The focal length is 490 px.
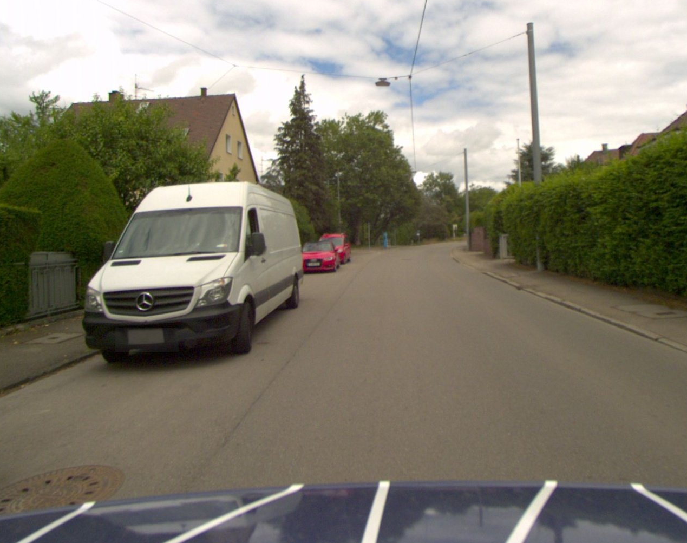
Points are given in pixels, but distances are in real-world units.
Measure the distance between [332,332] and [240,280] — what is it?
7.91ft

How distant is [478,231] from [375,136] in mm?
19207

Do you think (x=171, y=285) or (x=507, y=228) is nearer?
(x=171, y=285)

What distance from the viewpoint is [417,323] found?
9375 mm

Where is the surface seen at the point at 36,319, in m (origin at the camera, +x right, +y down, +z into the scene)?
(-5.47, 0.83, 9.49)

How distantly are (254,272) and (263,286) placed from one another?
21.0 inches

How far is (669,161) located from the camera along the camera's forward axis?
8.45 m

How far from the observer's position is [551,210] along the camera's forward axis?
1483 centimetres

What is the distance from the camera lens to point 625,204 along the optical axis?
1018 cm

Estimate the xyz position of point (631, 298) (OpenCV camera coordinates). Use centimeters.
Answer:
(675, 62, 1101)

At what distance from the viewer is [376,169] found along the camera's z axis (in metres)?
50.8

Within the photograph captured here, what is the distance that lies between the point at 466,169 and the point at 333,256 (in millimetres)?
25175

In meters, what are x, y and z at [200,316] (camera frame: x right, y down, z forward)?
(-1.68, 0.52, 6.16)

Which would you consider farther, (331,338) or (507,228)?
(507,228)

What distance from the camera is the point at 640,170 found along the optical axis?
967 cm

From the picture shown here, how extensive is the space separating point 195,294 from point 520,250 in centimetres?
1684

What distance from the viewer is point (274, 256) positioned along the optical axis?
30.3 feet

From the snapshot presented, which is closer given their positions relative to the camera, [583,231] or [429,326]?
[429,326]

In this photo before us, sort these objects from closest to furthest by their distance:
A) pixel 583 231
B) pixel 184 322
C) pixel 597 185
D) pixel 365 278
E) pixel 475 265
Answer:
pixel 184 322
pixel 597 185
pixel 583 231
pixel 365 278
pixel 475 265

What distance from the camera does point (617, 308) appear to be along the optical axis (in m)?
9.92

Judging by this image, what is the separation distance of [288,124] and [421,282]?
23690 mm

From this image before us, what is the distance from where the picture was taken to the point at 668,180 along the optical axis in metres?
8.71

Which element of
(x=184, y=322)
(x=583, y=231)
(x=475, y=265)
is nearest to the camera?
(x=184, y=322)
